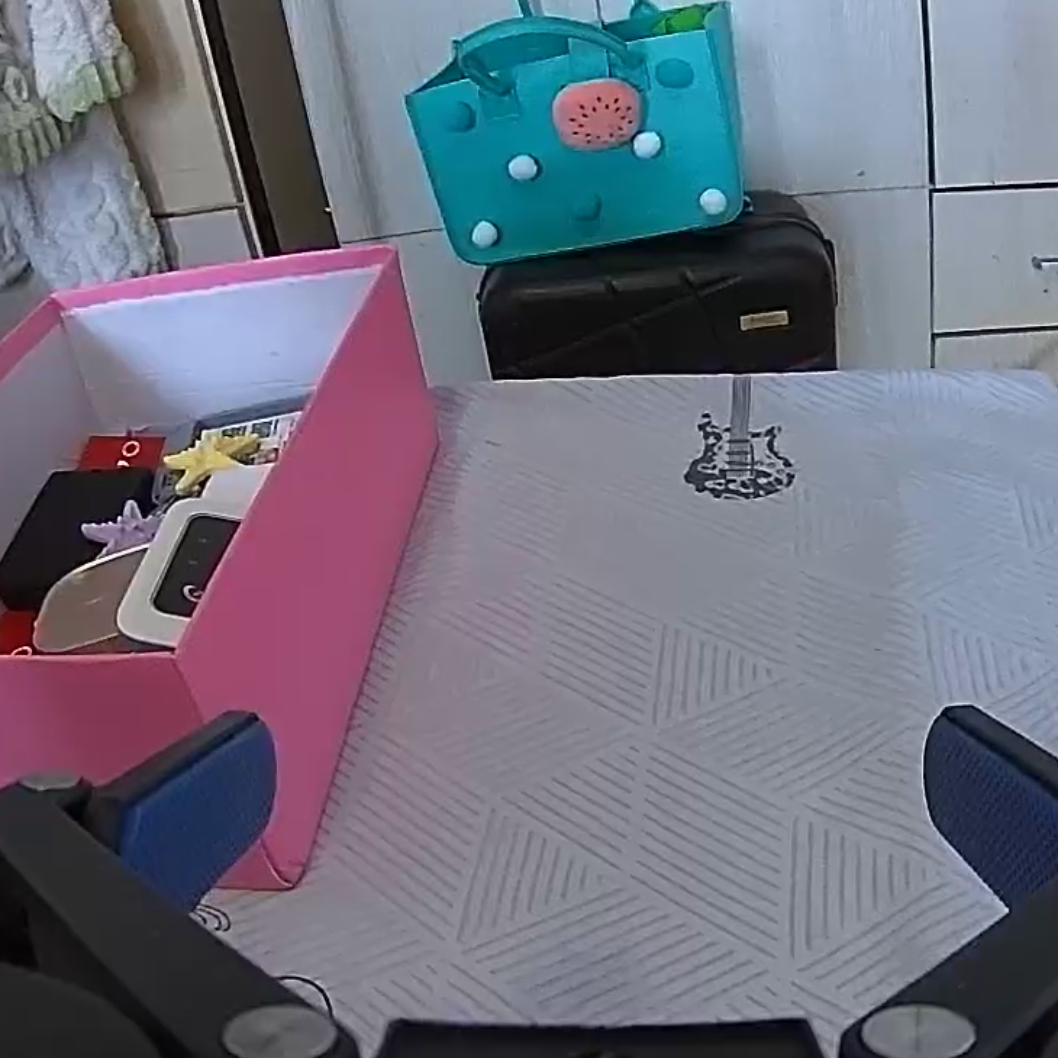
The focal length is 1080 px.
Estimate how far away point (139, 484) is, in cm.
51.3
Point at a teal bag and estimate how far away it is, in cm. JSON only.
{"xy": [580, 126], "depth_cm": 98.3}
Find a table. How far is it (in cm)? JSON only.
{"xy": [752, 636], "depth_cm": 41.9}
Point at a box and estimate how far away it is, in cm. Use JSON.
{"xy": [306, 550], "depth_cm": 37.2}
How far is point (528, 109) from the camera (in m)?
0.991
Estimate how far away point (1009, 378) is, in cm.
55.2
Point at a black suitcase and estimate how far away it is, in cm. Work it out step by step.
Location: (661, 309)
Edge pixels: (477, 294), (836, 280)
Size in the image = √((836 − 477)² + (294 − 280)²) = 359 px
Real size ≈ 36.0 cm
Distance = focal length × real size ÷ size in the image = 1080 × 36.0 ÷ 359 = 108.3 cm
